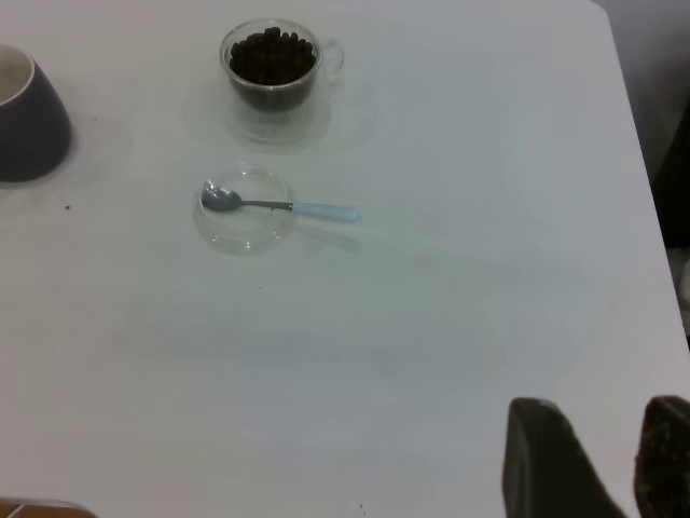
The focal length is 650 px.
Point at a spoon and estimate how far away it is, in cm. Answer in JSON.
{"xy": [217, 199], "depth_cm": 55.8}
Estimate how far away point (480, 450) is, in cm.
46.0
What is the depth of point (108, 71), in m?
0.644
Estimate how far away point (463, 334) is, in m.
0.507
